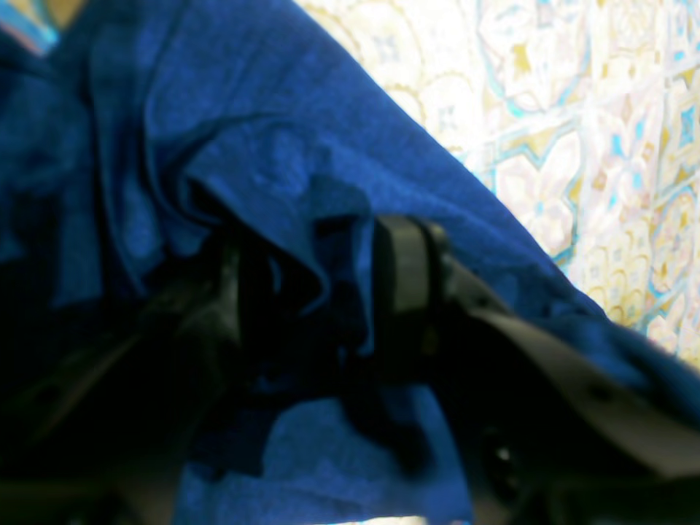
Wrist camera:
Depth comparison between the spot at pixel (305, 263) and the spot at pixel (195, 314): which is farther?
spot at pixel (305, 263)

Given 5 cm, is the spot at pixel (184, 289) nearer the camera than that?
no

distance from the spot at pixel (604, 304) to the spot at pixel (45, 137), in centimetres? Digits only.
31.7

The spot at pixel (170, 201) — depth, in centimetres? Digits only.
9.3

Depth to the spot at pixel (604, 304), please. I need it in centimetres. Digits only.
28.0

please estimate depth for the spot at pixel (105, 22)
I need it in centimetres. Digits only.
8.3

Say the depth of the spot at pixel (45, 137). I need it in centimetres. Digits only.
7.9

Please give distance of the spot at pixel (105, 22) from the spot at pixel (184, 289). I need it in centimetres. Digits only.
6.0

